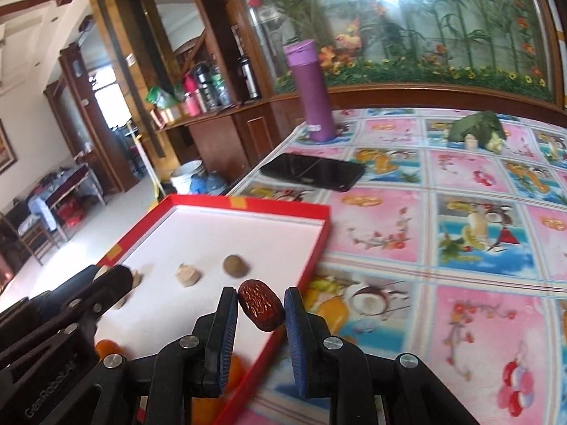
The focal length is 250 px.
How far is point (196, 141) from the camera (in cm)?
170.6
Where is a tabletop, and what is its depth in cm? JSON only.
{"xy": [465, 296], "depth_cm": 15.5}
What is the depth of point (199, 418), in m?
0.124
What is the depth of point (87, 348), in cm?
7.2
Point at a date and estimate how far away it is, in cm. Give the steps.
Position in the image: (260, 309)
Edge pixels: (241, 283), (280, 326)
Apparent size = √((280 - 241)² + (326 - 283)²) = 58 px
Physical size ≈ 2.9 cm
Distance = focal length · physical size / apparent size = 250 · 2.9 / 58 = 12.5 cm
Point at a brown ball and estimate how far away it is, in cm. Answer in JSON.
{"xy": [235, 264], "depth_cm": 24.3}
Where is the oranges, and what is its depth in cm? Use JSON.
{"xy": [108, 347], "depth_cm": 18.6}
